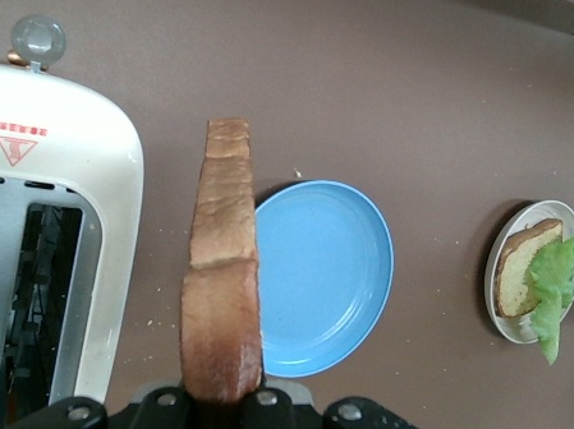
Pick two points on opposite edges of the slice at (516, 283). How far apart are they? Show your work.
Actual span ≈ 13.4 cm
Opposite edges: (504, 317), (539, 222)
Span in pixels = √((539 - 504)² + (317 - 222)²) = 101 px
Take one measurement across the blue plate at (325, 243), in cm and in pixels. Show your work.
Actual span ≈ 19.4 cm
Opposite edges: (322, 180), (330, 365)
Span in pixels = √((330 - 322)² + (365 - 180)²) = 185 px
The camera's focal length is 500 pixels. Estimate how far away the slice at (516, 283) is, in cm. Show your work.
Distance from the camera = focal length × actual span / span in pixels = 500 × 13.4 / 101 = 66.3 cm
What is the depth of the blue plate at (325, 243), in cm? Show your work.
Distance from the camera = focal length × actual span / span in pixels = 500 × 19.4 / 185 = 52.4 cm
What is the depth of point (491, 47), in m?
0.589
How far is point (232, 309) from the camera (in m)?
0.123
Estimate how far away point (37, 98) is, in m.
0.228
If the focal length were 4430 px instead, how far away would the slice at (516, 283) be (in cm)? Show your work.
Distance from the camera = focal length × actual span / span in pixels = 4430 × 13.4 / 101 = 587.7 cm
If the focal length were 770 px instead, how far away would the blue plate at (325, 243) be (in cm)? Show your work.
Distance from the camera = focal length × actual span / span in pixels = 770 × 19.4 / 185 = 80.7 cm
